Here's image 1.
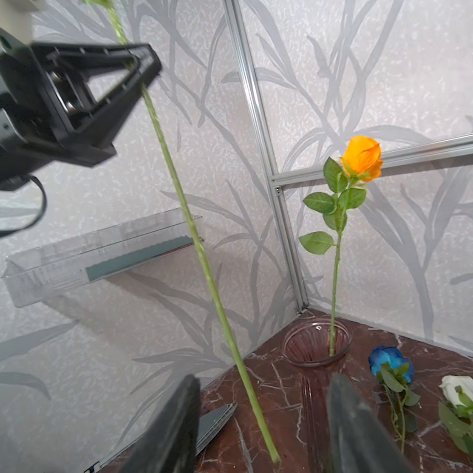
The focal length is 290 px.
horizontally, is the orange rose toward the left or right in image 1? right
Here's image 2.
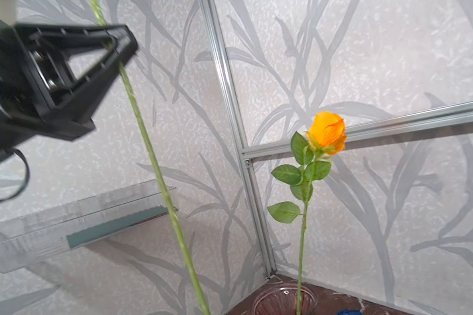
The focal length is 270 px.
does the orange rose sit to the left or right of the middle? right
